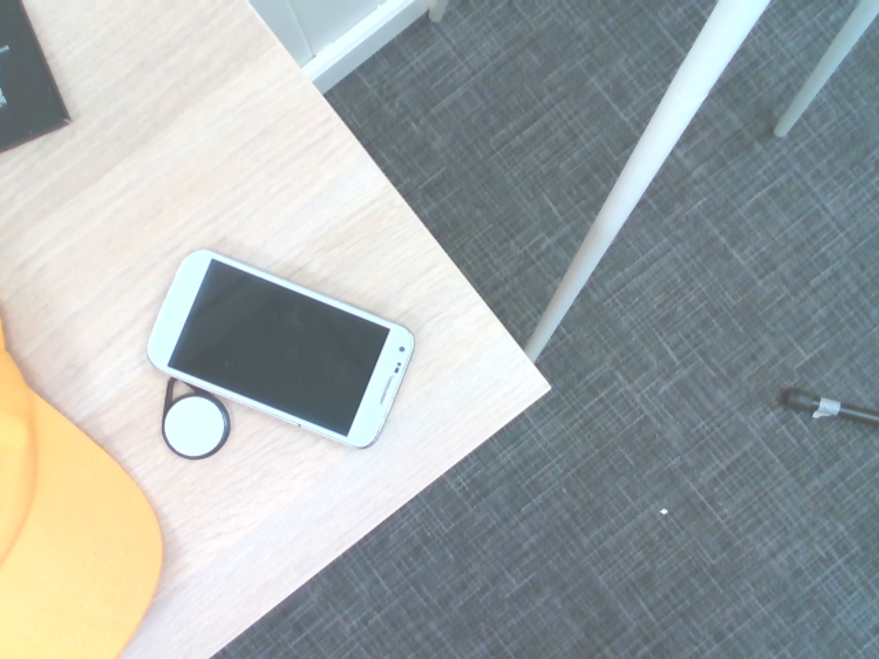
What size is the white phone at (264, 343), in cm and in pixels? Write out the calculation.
Physical span ≈ 12.7 cm
Opposite edges: (163, 303), (396, 395)
Apparent span = √((396 − 163)² + (395 − 303)²) = 251 px
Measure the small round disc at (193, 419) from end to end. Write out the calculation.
Physical span ≈ 3.5 cm
Opposite edges: (178, 455), (205, 392)
Apparent span = √((205 − 178)² + (455 − 392)²) = 69 px
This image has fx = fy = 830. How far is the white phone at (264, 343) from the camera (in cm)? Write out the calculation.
Distance from the camera = focal length × physical span / apparent span = 830 × 12.7 / 251 = 42.0 cm
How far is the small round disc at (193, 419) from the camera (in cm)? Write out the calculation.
Distance from the camera = focal length × physical span / apparent span = 830 × 3.5 / 69 = 42.1 cm
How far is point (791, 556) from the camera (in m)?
1.208
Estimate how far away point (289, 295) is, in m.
0.423
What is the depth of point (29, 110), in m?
0.434
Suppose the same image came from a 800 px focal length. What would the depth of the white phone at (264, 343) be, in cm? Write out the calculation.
Distance from the camera = focal length × physical span / apparent span = 800 × 12.7 / 251 = 40.5 cm
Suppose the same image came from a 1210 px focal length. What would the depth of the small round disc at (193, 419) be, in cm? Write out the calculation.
Distance from the camera = focal length × physical span / apparent span = 1210 × 3.5 / 69 = 61.4 cm
